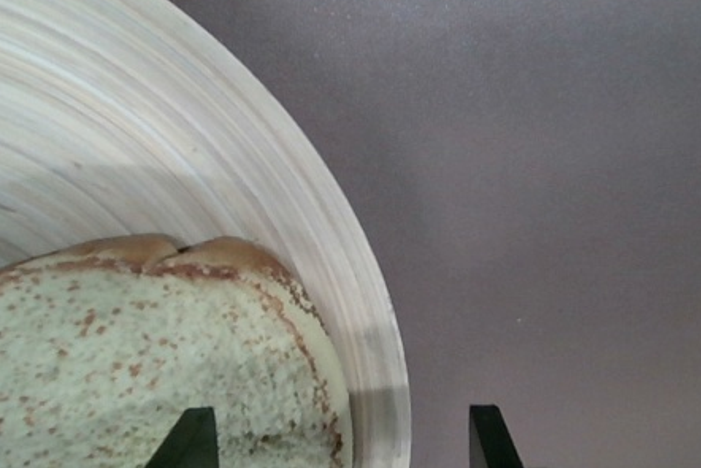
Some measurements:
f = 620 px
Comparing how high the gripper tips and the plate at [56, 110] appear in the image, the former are lower.
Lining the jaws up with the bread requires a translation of 77 millimetres left and 18 millimetres up.
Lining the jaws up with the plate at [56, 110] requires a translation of 71 millimetres left and 85 millimetres up.
